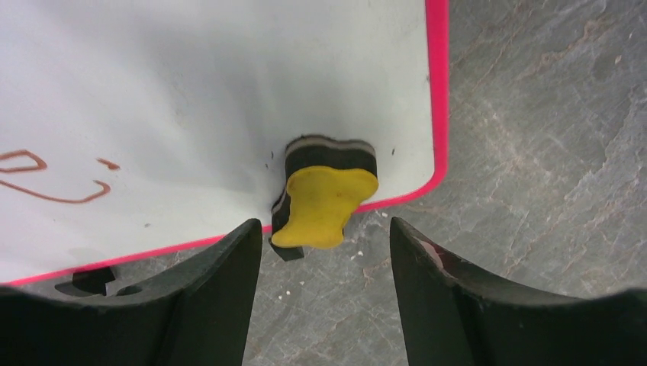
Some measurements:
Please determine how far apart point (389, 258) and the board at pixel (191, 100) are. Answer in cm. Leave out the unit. 15.7
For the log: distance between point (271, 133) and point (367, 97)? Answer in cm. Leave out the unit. 3.9
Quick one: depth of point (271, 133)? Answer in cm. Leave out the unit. 12.6
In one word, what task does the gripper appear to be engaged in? Erasing
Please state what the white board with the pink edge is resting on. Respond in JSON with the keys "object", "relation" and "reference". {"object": "white board with pink edge", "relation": "on", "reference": "grey marbled surface"}
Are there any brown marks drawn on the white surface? Yes, towards the left side.
